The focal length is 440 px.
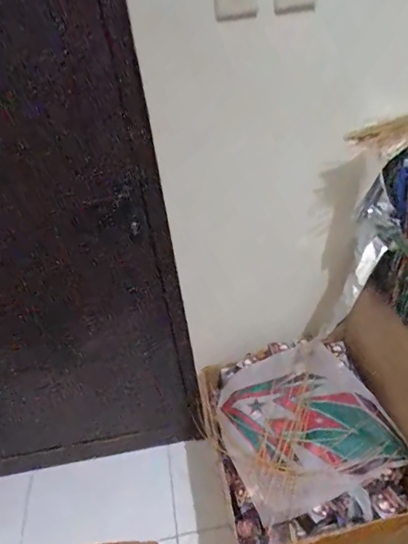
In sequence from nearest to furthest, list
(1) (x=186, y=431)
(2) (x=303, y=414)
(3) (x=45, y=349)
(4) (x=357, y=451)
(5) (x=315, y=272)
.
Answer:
(4) (x=357, y=451) < (2) (x=303, y=414) < (5) (x=315, y=272) < (3) (x=45, y=349) < (1) (x=186, y=431)

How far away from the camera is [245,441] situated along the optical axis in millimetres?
1068

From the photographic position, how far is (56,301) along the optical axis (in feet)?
4.18

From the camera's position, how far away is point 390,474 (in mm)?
973

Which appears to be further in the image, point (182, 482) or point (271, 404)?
point (182, 482)

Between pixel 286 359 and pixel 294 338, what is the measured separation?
13.5 cm

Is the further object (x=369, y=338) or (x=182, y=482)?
(x=182, y=482)

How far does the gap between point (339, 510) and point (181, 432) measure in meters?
0.82

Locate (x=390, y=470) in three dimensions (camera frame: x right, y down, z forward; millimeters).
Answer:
(428, 457, 974)

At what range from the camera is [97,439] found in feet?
5.45

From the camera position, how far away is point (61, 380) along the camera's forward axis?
153.1cm

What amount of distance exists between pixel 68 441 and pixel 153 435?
0.32m

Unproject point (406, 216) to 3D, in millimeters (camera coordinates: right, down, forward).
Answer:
(404, -109, 882)

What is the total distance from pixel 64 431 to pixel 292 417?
94.9 cm

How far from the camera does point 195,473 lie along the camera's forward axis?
59.20 inches

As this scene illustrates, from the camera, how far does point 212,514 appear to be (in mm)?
1366

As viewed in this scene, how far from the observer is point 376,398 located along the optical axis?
3.719ft

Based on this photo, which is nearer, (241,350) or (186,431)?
(241,350)

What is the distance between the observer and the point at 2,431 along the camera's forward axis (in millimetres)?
1574

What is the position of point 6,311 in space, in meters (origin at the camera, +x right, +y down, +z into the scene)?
(-0.586, 0.120, 1.321)

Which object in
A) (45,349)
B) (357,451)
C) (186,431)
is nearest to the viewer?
(357,451)

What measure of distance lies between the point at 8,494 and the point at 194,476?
2.331ft

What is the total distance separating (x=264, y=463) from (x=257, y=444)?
0.166 feet
